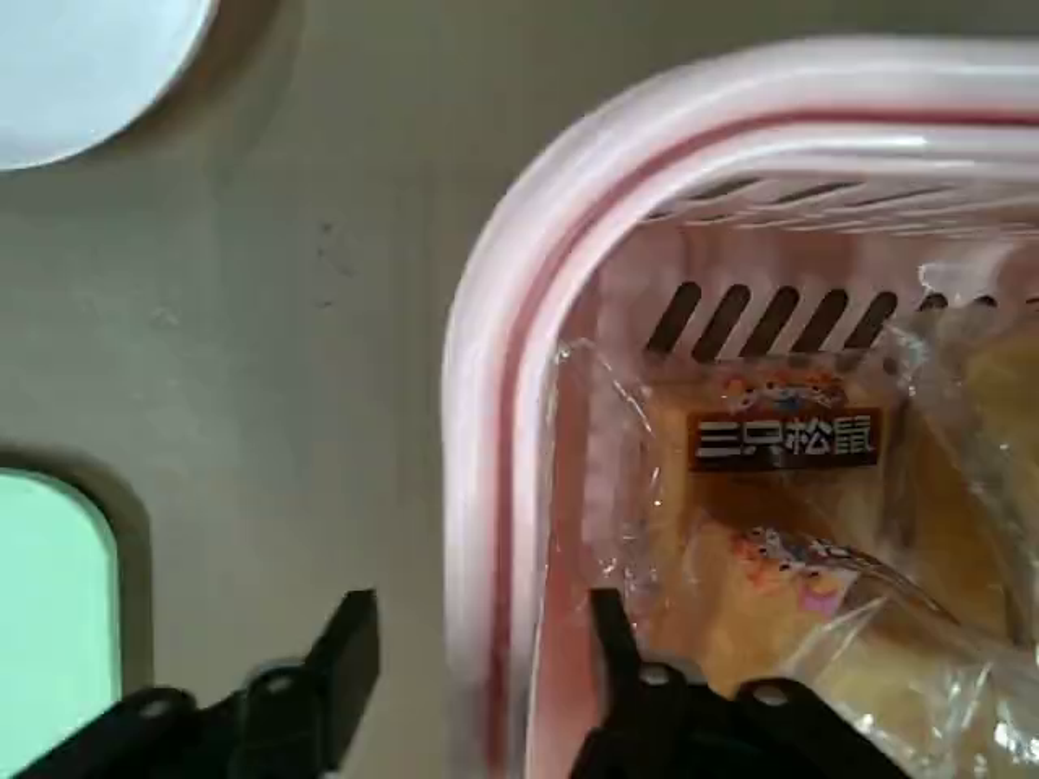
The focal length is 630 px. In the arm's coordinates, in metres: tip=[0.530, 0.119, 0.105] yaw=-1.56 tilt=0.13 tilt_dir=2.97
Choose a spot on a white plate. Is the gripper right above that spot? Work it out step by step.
White plate: pixel (85, 64)
Going straight down, the gripper lands at: (487, 612)
Gap right in the picture ≈ -0.141 m
Gap up in the picture ≈ 0.149 m
Picture right, in the arm's axes = (cos(yaw), sin(yaw)) = (cos(-1.56), sin(-1.56)) = (0.011, -1.000)
Picture up, in the arm's axes = (-sin(yaw), cos(yaw)) = (1.000, 0.011)
Move = gap right * picture right + gap up * picture up = -0.141 * (0.011, -1.000) + 0.149 * (1.000, 0.011) = (0.147, 0.143) m
Target = tip + move = (0.530, 0.119) + (0.147, 0.143) = (0.677, 0.262) m
Distance to move = sqrt(0.147^2 + 0.143^2) = 0.205 m
Lined up (within 0.02 m)? 0.205 >= 0.02, so no
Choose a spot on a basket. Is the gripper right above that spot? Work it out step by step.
Basket: pixel (661, 247)
Going straight down, the gripper lands at: (487, 612)
Gap right in the picture ≈ 0.057 m
Gap up in the picture ≈ 0.085 m
Picture right, in the arm's axes = (cos(yaw), sin(yaw)) = (cos(-1.56), sin(-1.56)) = (0.011, -1.000)
Picture up, in the arm's axes = (-sin(yaw), cos(yaw)) = (1.000, 0.011)
Move = gap right * picture right + gap up * picture up = 0.057 * (0.011, -1.000) + 0.085 * (1.000, 0.011) = (0.086, -0.056) m
Target = tip + move = (0.530, 0.119) + (0.086, -0.056) = (0.616, 0.063) m
Distance to move = sqrt(0.086^2 + (-0.056)^2) = 0.103 m
Lined up (within 0.02 m)? 0.103 >= 0.02, so no
